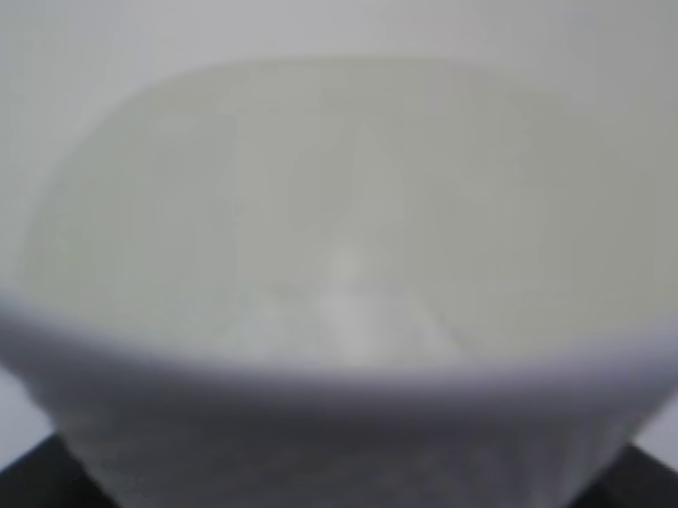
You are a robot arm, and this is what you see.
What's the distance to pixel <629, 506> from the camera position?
7.3cm

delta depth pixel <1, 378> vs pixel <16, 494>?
20.5cm

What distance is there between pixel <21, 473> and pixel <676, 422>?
26.7cm

